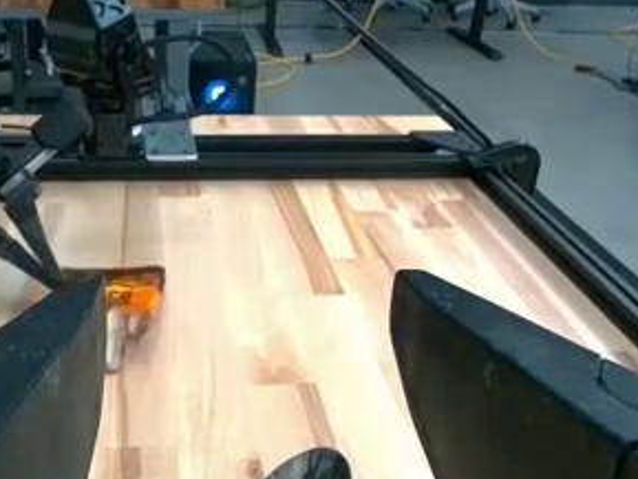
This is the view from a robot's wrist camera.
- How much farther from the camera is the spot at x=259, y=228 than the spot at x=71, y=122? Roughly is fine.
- About 17 centimeters further away.
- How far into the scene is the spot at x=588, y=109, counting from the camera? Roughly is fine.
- Close to 380 centimeters.
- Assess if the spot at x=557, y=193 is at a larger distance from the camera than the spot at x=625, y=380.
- Yes
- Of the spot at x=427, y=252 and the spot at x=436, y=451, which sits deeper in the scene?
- The spot at x=427, y=252 is more distant.
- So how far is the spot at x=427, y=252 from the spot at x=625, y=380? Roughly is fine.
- Around 56 centimeters, point to point.
